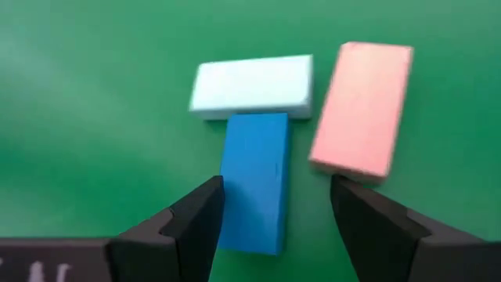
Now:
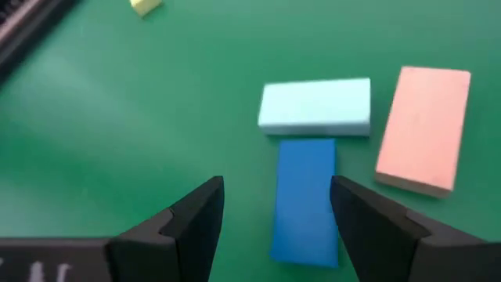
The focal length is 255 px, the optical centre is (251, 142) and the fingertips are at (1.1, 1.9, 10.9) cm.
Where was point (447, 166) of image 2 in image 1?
[384, 152]
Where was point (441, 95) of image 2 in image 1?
[381, 74]
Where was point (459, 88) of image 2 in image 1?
[400, 66]
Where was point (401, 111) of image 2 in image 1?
[340, 93]
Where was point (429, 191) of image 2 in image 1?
[365, 178]
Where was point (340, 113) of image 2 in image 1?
[276, 94]
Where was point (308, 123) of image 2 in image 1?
[244, 106]
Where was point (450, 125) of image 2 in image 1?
[389, 108]
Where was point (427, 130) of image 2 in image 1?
[365, 112]
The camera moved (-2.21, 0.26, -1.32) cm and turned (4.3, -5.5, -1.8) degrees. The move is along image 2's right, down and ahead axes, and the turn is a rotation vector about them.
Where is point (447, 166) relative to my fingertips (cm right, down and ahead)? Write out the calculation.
In image 1: (384, 152)
Lens distortion: small
Corrected for the turn = (384, 152) rotated by (-4.3, 5.5, 1.8) degrees = (417, 177)
Shift in x = 417 - 447 = -30 px
Pixels from centre = 417 - 251 = 166 px
Depth = (focal length · move right - pixels from centre · move ahead) / shift = (255 · (-2.21) - 166 · (-1.32)) / (-30) = (-563.55 - (-219.12)) / (-30) = -344.43 / (-30) = 11.5 cm
Right of the camera ≈ 9.0 cm
Down from the camera ≈ 1.1 cm
Offset = (right, down, depth) - fingertips = (9.0, 1.1, 11.5) - (1.1, 1.9, 10.9) = (7.9, -0.8, 0.6) cm
Would the fingertips close on that exact spot? no
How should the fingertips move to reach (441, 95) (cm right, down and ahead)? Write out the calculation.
In image 1: (381, 74)
Lens distortion: small
Corrected for the turn = (381, 74) rotated by (-4.3, 5.5, 1.8) degrees = (413, 96)
Shift in x = 413 - 441 = -28 px
Pixels from centre = 413 - 251 = 162 px
Depth = (focal length · move right - pixels from centre · move ahead) / shift = (255 · (-2.21) - 162 · (-1.32)) / (-28) = (-563.55 - (-213.84)) / (-28) = -349.71 / (-28) = 12.5 cm
Right of the camera = (x - centre x) · depth / focal length = (441 - 251) · 12.5 / 255 = 9.3 cm
Down from the camera = (y - centre y) · depth / focal length = (95 - 142) · 12.5 / 255 = -2.3 cm
Offset = (right, down, depth) - fingertips = (9.3, -2.3, 12.5) - (1.1, 1.9, 10.9) = (8.2, -4.2, 1.6) cm
Would the fingertips close on that exact spot? no
